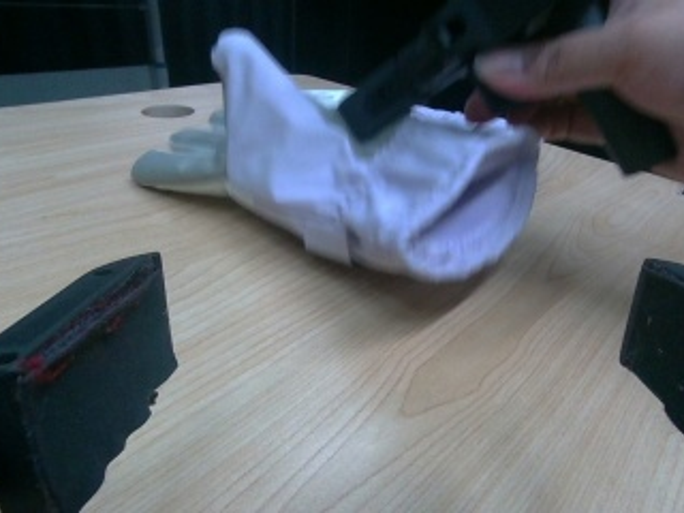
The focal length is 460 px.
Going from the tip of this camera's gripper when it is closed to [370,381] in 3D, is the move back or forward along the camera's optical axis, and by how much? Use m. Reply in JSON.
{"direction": "forward", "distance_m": 0.061}

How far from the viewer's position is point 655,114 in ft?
0.607

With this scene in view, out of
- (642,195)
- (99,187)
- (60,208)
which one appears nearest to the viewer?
(60,208)

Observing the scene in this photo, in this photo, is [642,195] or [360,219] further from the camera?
[642,195]

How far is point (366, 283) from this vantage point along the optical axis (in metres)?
0.231

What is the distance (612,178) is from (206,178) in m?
0.324

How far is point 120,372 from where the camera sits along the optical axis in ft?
0.239

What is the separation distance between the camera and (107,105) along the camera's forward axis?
0.461 metres

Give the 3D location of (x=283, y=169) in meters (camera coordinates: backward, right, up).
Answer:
(-0.244, -0.031, 0.046)

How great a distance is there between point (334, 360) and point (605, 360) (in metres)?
0.115

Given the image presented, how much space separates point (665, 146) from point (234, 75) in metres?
0.216

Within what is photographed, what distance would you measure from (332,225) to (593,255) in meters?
0.162

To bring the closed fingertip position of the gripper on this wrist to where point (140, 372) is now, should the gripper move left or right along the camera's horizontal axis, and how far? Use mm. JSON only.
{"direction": "left", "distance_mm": 47}

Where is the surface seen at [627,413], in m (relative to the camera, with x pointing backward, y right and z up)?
(-0.168, 0.106, -0.058)

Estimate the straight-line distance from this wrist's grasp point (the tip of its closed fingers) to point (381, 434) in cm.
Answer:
6.7

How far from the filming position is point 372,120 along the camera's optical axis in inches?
9.05

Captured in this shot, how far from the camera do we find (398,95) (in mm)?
217

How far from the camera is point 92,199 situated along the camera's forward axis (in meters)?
0.286

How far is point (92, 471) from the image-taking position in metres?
0.066

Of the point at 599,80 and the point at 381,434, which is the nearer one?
the point at 381,434

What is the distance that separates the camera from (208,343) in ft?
0.609

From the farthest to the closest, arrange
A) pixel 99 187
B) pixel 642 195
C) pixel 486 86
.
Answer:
pixel 642 195 → pixel 99 187 → pixel 486 86

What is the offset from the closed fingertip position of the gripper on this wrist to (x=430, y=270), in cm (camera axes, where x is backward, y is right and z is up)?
(-8.6, 2.5, 0.1)

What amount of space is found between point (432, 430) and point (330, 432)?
35mm

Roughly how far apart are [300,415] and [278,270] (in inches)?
3.61

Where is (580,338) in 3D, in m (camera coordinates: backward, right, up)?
(-0.203, 0.106, -0.037)

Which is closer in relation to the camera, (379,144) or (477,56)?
(477,56)
